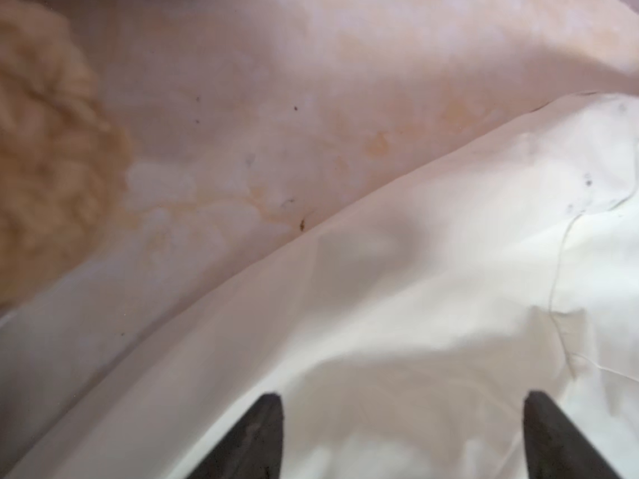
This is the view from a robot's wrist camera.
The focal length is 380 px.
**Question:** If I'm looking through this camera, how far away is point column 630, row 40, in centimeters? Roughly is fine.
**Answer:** 21 centimeters or so.

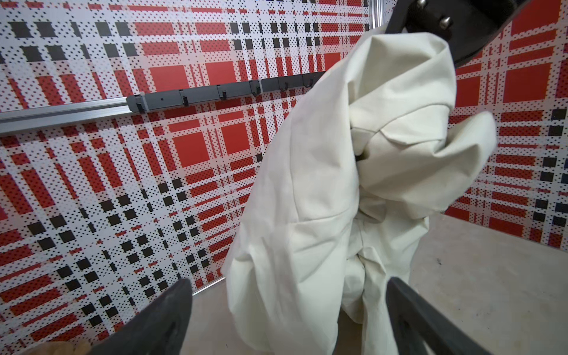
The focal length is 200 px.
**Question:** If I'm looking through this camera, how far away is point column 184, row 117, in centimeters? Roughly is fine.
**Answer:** 47 centimeters or so.

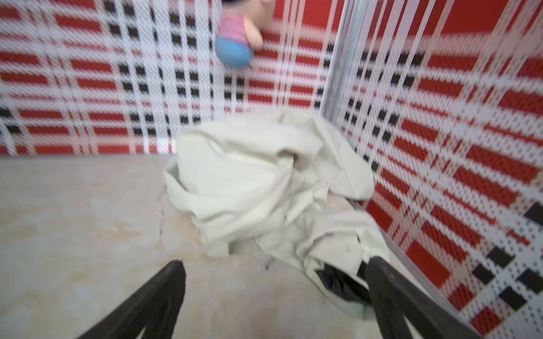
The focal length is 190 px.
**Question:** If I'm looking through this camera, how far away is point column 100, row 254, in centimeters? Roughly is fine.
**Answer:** 23 centimeters or so.

